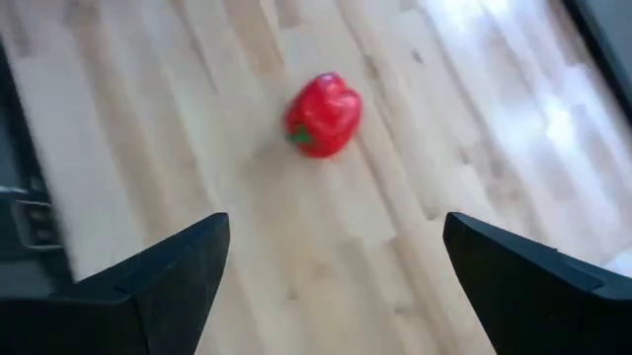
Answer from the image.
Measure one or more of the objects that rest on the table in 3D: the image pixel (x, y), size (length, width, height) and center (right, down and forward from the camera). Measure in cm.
1. red bell pepper: [321, 120], [7.9, 6.5, 7.2], [0.6, -5.7, 34.5] cm

